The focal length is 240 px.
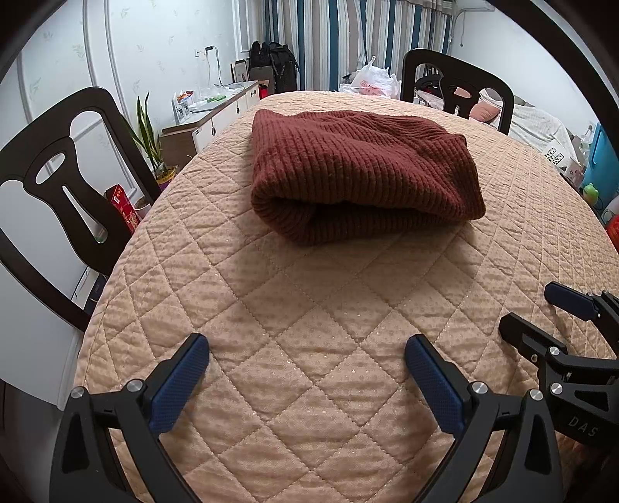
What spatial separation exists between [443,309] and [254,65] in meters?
3.939

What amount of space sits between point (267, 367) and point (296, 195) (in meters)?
0.084

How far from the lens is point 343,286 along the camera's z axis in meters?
0.131

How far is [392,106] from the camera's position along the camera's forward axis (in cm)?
38.8

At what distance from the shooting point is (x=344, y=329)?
0.117 metres

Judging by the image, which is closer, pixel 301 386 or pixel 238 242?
pixel 301 386

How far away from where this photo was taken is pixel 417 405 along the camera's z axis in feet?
0.299

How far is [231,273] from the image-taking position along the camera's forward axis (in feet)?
0.445

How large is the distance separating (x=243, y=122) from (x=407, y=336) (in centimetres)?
34.3

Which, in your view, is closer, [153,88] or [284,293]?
[284,293]

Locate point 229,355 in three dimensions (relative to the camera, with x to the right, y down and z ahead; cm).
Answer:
(-3.7, 4.4, 10.7)

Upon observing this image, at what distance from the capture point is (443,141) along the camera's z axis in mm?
134

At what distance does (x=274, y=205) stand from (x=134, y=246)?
0.121 m

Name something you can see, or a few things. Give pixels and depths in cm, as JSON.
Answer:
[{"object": "quilted tan tablecloth", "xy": [310, 329], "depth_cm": 11.7}, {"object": "potted plant", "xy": [151, 139], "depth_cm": 108.8}, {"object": "white cabinet", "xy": [217, 112], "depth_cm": 145.0}, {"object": "rust-brown ribbed knit garment", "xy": [360, 170], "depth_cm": 10.9}]

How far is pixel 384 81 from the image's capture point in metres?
1.072

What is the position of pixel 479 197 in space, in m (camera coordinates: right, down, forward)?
(0.117, -0.046, 0.123)

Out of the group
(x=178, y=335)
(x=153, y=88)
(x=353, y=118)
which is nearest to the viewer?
(x=178, y=335)

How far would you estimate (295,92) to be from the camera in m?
0.433
